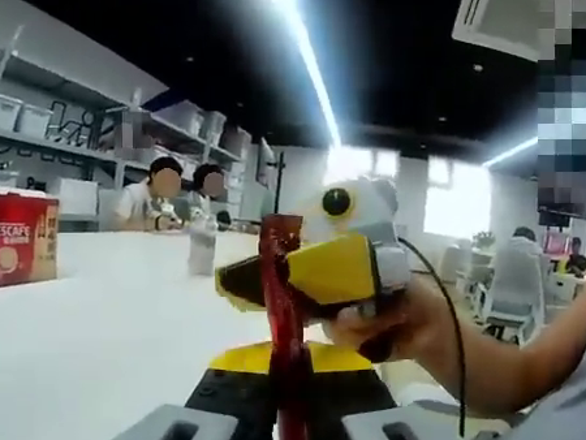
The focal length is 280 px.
Question: Between the point at (379, 4) and the point at (322, 339), what's closest to the camera?
Answer: the point at (322, 339)

Question: I need the actual distance from the point at (379, 4) to the point at (524, 313), not the on-screen one.
Answer: about 2.55 m

Question: Please give distance of the point at (322, 339) from the point at (116, 343).
Answer: about 0.32 m

